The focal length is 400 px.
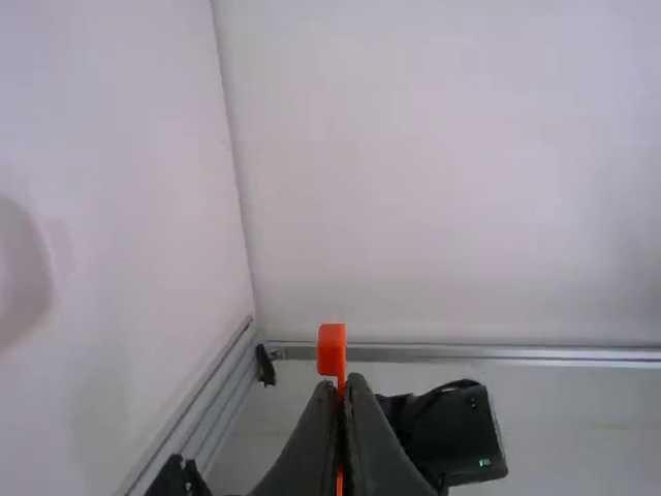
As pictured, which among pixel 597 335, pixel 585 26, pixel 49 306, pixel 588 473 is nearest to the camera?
pixel 49 306

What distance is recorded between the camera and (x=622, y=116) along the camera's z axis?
0.767 metres

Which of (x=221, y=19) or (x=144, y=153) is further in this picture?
(x=221, y=19)

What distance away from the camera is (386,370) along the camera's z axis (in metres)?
0.974

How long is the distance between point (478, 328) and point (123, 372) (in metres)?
0.742

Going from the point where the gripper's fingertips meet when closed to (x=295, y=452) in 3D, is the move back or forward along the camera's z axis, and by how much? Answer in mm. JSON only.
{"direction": "back", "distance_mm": 34}

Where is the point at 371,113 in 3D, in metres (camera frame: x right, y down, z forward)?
(0.066, -0.287, 0.832)

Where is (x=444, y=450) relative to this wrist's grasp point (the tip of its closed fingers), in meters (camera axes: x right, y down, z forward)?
(0.072, 0.103, 0.183)

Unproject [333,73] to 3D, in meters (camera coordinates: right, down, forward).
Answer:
(-0.013, -0.363, 0.819)

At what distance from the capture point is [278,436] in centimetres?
111.4

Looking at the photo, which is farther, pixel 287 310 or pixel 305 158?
pixel 287 310

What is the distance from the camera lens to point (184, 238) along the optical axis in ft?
2.259

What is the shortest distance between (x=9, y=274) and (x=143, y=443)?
32.1cm

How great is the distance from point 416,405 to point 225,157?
71.2 cm

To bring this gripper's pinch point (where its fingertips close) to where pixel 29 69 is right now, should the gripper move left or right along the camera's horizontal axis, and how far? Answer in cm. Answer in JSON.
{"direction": "left", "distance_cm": 31.4}

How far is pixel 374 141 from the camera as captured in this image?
84.9 cm

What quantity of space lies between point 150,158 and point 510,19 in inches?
26.86

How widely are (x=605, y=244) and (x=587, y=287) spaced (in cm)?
10.2

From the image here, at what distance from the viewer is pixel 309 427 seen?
6.8cm

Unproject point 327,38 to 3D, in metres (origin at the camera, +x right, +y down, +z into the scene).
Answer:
(-0.023, -0.425, 0.799)

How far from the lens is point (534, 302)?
0.907m

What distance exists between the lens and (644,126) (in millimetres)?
768

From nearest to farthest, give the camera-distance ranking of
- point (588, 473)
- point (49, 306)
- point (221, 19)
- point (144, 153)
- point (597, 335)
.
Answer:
1. point (49, 306)
2. point (144, 153)
3. point (221, 19)
4. point (597, 335)
5. point (588, 473)

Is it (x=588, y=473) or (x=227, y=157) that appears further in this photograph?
(x=588, y=473)

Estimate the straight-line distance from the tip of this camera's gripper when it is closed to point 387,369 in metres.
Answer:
0.921

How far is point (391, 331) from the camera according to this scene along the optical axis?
0.982m

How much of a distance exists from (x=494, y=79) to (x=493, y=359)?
59.6cm
